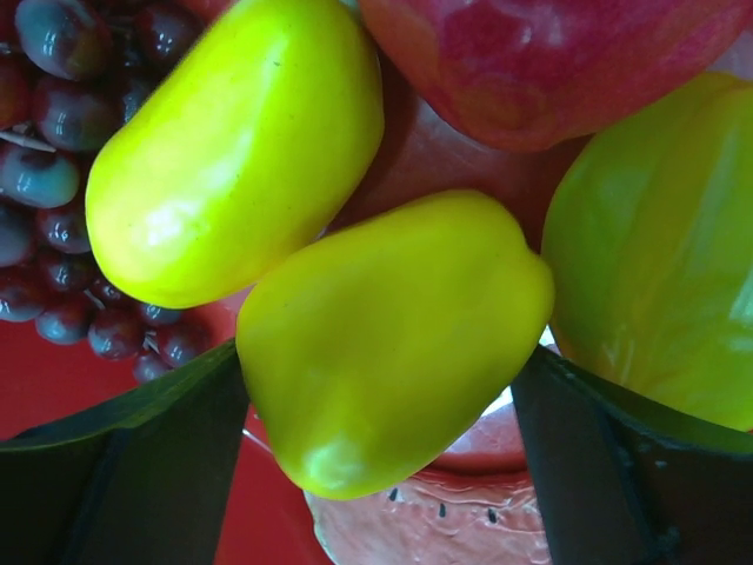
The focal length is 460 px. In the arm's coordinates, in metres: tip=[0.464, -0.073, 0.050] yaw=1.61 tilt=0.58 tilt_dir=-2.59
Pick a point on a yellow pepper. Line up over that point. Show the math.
Yellow pepper: pixel (388, 328)
Spot straight below the gripper: (381, 345)
Offset right in the picture ≈ 0.014 m
Offset up in the picture ≈ 0.025 m
Picture right, in the arm's axes = (cos(yaw), sin(yaw)) = (cos(1.61), sin(1.61)) = (-0.039, 0.999)
Picture up, in the arm's axes = (-sin(yaw), cos(yaw)) = (-0.999, -0.039)
Move = offset right × picture right + offset up × picture up = 0.014 × (-0.039, 0.999) + 0.025 × (-0.999, -0.039) = (-0.026, 0.013) m
Goal = tip + move = (0.464, -0.073) + (-0.026, 0.013) = (0.438, -0.060) m
Distance to move = √((-0.026)² + 0.013²) = 0.029 m
Lined up already (within 0.02 m)? 0.029 ≥ 0.02, so no
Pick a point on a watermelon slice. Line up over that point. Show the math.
Watermelon slice: pixel (422, 518)
Spot straight below the gripper: (381, 345)
Offset right in the picture ≈ 0.012 m
Offset up in the picture ≈ -0.090 m
Picture right, in the arm's axes = (cos(yaw), sin(yaw)) = (cos(1.61), sin(1.61)) = (-0.039, 0.999)
Picture up, in the arm's axes = (-sin(yaw), cos(yaw)) = (-0.999, -0.039)
Move = offset right × picture right + offset up × picture up = 0.012 × (-0.039, 0.999) + (-0.090) × (-0.999, -0.039) = (0.089, 0.015) m
Goal = tip + move = (0.464, -0.073) + (0.089, 0.015) = (0.553, -0.058) m
Distance to move = √(0.089² + 0.015²) = 0.090 m
Lined up already (within 0.02 m)? 0.090 ≥ 0.02, so no
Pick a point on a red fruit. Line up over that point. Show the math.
Red fruit: pixel (530, 59)
Spot straight below the gripper: (381, 345)
Offset right in the picture ≈ 0.039 m
Offset up in the picture ≈ 0.079 m
Picture right, in the arm's axes = (cos(yaw), sin(yaw)) = (cos(1.61), sin(1.61)) = (-0.039, 0.999)
Picture up, in the arm's axes = (-sin(yaw), cos(yaw)) = (-0.999, -0.039)
Move = offset right × picture right + offset up × picture up = 0.039 × (-0.039, 0.999) + 0.079 × (-0.999, -0.039) = (-0.080, 0.036) m
Goal = tip + move = (0.464, -0.073) + (-0.080, 0.036) = (0.384, -0.037) m
Distance to move = √((-0.080)² + 0.036²) = 0.088 m
Lined up already (within 0.02 m)? 0.088 ≥ 0.02, so no
